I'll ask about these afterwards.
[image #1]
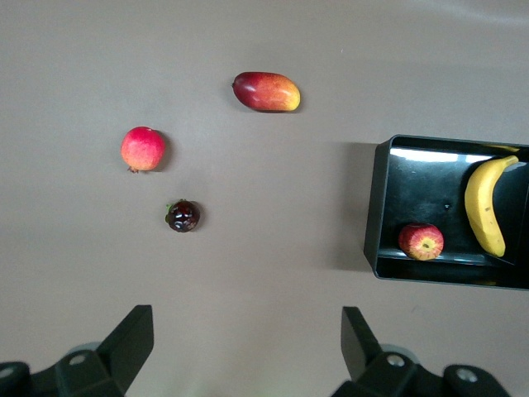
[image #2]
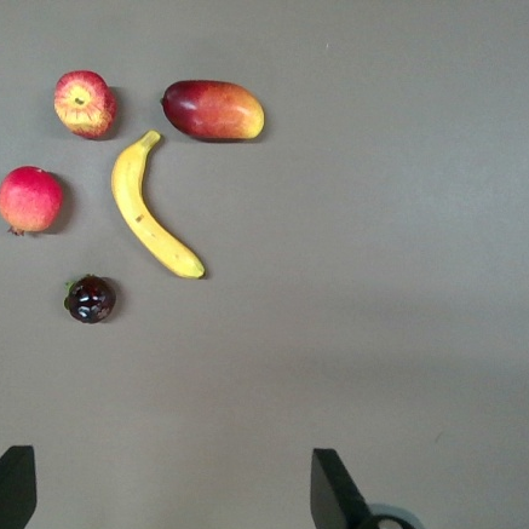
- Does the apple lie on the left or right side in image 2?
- left
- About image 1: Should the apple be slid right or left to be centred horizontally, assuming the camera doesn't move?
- left
